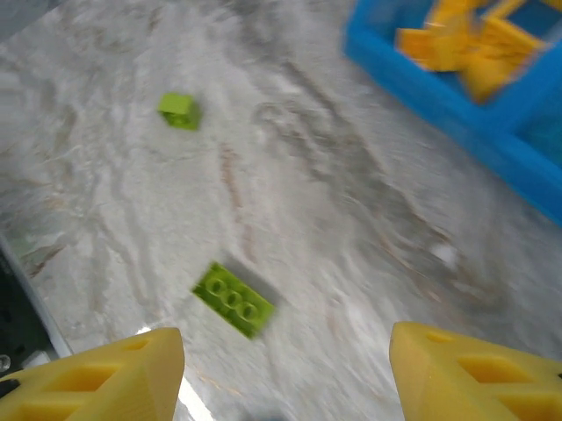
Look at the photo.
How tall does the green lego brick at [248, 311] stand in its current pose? 2.3 centimeters
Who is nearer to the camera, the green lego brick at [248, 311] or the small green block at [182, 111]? the green lego brick
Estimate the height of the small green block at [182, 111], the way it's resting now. 3.1 centimeters
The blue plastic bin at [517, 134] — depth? 29.7 centimeters
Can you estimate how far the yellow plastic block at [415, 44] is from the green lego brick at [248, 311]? 29.3 centimeters
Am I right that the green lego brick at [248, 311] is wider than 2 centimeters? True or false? true
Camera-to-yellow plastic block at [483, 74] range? 30.7 centimeters
